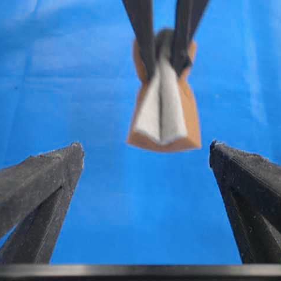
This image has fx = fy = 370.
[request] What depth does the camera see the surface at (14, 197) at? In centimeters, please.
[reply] 10.2 cm
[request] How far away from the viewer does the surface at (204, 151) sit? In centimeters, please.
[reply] 38.0 cm
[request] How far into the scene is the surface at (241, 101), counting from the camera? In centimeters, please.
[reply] 40.4 cm
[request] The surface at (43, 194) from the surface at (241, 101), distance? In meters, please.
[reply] 0.321 m
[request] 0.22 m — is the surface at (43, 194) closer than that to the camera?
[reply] yes
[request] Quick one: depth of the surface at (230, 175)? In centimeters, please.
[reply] 13.6 cm
